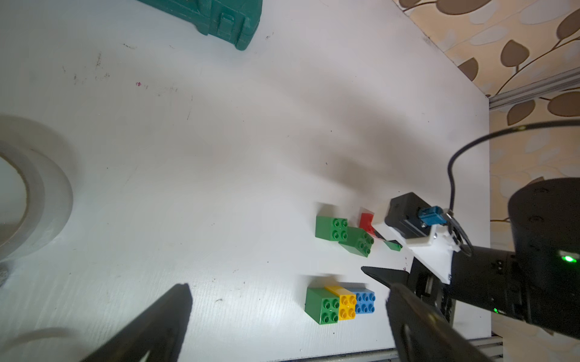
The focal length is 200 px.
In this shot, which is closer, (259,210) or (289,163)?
(259,210)

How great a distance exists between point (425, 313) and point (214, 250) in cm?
22.8

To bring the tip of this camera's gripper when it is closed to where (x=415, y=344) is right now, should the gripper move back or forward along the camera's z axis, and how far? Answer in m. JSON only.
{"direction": "back", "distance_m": 0.017}

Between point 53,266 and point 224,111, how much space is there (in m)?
0.223

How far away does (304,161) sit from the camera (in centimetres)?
32.1

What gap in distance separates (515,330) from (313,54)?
0.874 meters

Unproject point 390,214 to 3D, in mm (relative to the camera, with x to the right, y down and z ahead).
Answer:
(106, 33, 213)

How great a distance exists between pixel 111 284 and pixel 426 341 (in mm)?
266

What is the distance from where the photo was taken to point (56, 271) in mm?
186

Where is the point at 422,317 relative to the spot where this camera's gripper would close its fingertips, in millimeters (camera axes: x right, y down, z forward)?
(48, -5, -23)

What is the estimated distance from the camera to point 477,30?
1.735ft

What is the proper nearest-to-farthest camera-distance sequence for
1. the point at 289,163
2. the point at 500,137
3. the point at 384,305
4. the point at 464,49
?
the point at 289,163
the point at 384,305
the point at 464,49
the point at 500,137

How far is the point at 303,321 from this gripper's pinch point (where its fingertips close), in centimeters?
24.7

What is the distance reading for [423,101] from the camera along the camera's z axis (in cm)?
50.0

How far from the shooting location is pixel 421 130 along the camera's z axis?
1.588 ft

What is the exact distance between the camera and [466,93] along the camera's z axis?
0.618 meters

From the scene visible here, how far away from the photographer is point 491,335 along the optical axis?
0.566 m

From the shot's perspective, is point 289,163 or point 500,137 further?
point 500,137

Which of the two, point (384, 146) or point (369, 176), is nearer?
point (369, 176)

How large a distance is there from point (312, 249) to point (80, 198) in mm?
280

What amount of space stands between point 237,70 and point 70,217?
0.798 feet

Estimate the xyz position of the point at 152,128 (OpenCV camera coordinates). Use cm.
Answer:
(-15.6, -5.6, 23.0)

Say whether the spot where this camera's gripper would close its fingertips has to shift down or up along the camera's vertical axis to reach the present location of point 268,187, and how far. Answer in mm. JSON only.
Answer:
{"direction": "up", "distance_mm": 41}

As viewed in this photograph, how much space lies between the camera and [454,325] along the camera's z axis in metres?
0.471

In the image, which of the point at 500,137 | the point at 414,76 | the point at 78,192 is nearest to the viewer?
the point at 78,192

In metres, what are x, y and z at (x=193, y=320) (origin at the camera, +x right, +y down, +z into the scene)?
(-0.111, 0.150, 0.232)

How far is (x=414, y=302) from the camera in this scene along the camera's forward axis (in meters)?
0.080
